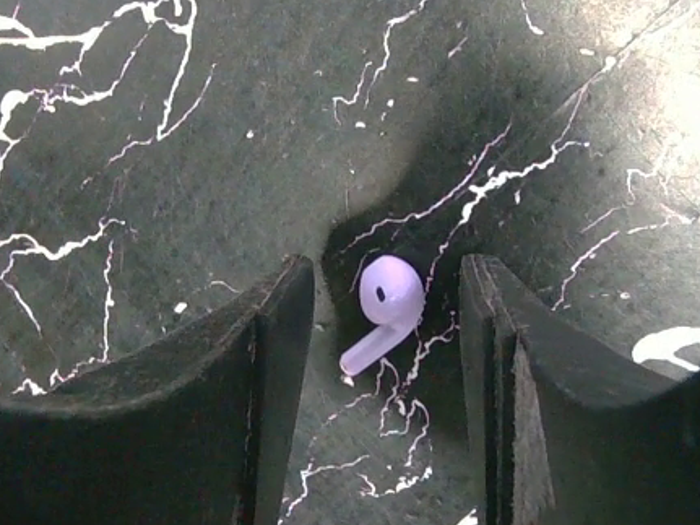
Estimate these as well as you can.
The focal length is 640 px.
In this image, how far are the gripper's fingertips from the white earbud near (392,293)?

0.007 metres

